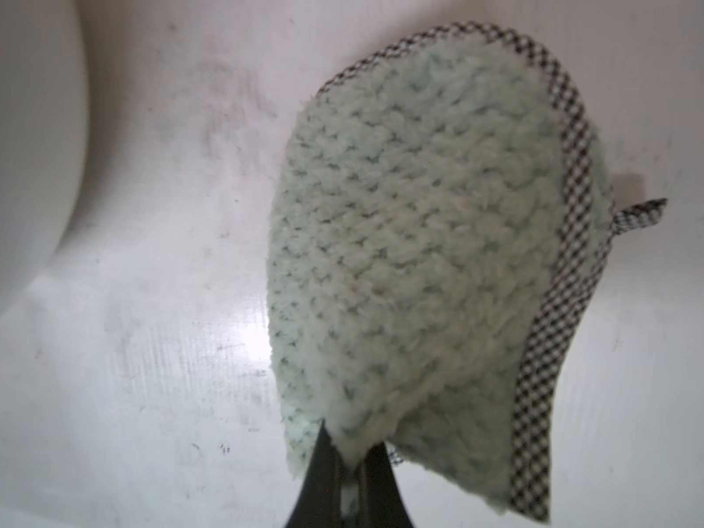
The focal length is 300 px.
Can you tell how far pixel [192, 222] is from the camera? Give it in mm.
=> I'd say 155 mm.
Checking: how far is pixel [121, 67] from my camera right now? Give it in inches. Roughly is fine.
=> About 6 in.
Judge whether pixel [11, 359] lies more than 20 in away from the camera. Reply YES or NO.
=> NO.
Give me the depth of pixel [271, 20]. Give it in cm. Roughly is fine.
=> It's about 13 cm away.
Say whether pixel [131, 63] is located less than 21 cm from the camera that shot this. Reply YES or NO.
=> YES.
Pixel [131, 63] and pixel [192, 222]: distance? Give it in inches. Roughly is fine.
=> Around 3 in.
